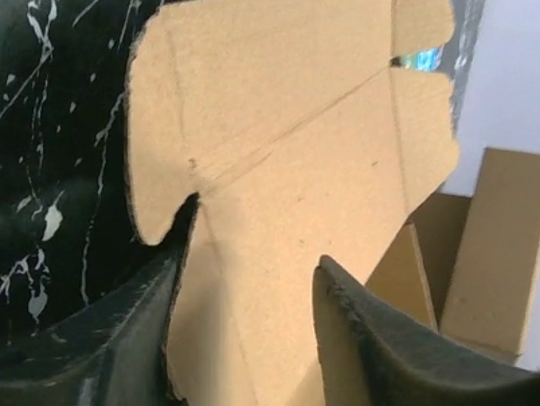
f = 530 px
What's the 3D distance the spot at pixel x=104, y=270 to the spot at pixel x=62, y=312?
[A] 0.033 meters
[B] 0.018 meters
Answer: B
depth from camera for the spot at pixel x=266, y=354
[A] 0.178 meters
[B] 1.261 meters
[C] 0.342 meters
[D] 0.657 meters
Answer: A
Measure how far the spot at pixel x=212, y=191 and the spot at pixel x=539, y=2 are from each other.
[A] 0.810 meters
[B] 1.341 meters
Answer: A
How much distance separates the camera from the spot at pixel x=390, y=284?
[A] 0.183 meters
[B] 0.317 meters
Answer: B
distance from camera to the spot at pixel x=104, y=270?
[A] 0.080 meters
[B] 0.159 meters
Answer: B
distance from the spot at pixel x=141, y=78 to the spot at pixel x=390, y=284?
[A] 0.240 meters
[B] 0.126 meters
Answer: A
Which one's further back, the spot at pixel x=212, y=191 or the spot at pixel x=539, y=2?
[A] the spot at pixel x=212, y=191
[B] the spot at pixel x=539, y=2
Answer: B
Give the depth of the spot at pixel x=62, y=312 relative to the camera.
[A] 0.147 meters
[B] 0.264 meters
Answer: A
